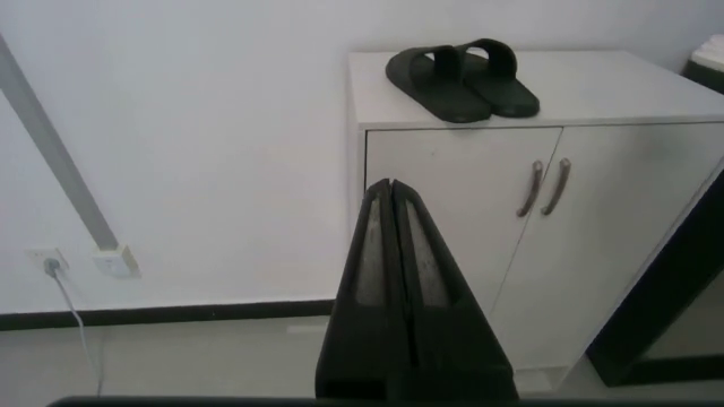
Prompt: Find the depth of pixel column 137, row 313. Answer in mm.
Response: The depth is 845 millimetres.

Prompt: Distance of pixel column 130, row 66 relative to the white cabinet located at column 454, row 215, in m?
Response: Somewhere around 0.502 metres.

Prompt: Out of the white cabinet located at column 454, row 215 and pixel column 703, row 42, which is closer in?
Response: Closer: the white cabinet located at column 454, row 215

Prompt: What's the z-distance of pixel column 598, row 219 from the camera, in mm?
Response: Maybe 467 millimetres.

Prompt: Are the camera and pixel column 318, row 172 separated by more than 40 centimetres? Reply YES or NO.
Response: YES

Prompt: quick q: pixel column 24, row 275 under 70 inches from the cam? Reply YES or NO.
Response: YES

